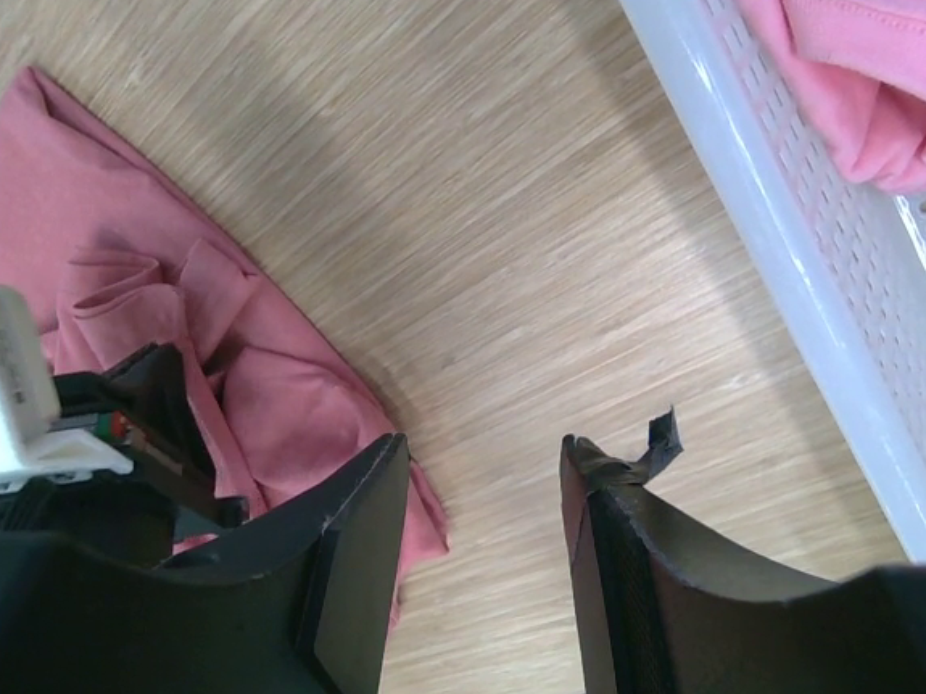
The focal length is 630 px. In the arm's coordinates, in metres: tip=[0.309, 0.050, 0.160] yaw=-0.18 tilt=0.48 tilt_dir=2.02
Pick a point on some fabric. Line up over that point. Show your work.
Fabric: pixel (121, 266)
Where the gripper would land: (587, 264)
Gap right in the picture ≈ -0.233 m
Gap up in the picture ≈ -0.017 m
Picture right, in the arm's axes = (cos(yaw), sin(yaw)) = (cos(-0.18), sin(-0.18)) = (0.984, -0.179)
Picture up, in the arm's axes = (-sin(yaw), cos(yaw)) = (0.179, 0.984)
Move = gap right × picture right + gap up × picture up = -0.233 × (0.984, -0.179) + (-0.017) × (0.179, 0.984) = (-0.232, 0.025) m
Target = tip + move = (0.309, 0.050) + (-0.232, 0.025) = (0.077, 0.075) m
Length of the move = √((-0.232)² + 0.025²) = 0.233 m
Lined up before the move (within 0.02 m)? 0.233 ≥ 0.02, so no
